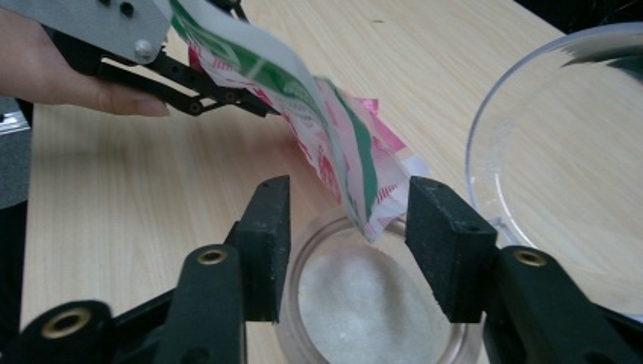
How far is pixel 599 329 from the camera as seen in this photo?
4.9cm

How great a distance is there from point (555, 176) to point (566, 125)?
0.076 m

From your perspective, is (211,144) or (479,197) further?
(211,144)

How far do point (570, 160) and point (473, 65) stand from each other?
14.5cm

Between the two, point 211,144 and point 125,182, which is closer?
point 125,182

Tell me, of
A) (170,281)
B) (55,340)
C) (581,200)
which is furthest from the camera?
(581,200)

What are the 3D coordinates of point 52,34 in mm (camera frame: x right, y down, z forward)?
(-126, -69, 153)

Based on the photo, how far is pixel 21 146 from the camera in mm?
1083

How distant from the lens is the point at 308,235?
0.138 metres

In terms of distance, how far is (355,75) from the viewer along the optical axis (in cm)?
35.1

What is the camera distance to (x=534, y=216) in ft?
0.850

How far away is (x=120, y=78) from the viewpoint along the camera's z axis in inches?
6.71

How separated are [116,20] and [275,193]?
0.107m

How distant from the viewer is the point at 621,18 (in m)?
1.449

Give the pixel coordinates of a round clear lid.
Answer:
(560,166)

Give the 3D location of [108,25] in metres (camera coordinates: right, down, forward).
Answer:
(-0.086, -0.064, 0.133)

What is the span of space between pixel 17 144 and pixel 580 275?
1.478 m

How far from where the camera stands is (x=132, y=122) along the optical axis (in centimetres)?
29.5
